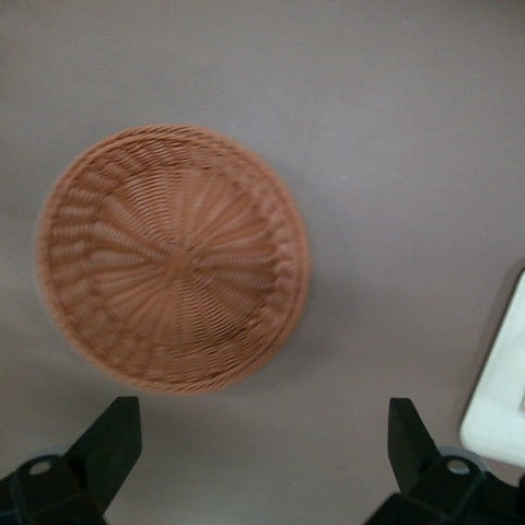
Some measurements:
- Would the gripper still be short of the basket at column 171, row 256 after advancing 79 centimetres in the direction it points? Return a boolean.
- False
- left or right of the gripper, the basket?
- Left.
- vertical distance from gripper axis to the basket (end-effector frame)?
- Up by 1.0 centimetres.
